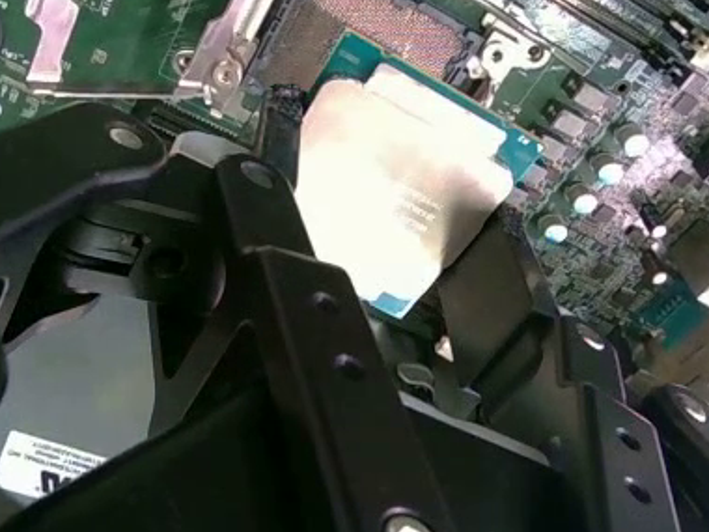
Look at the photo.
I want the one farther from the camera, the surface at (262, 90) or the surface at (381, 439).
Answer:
surface at (262, 90)
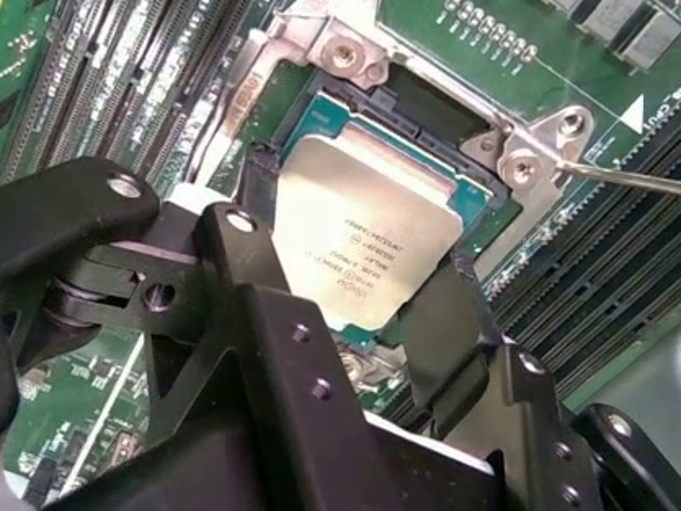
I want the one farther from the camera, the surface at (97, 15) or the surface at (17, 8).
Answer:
surface at (97, 15)
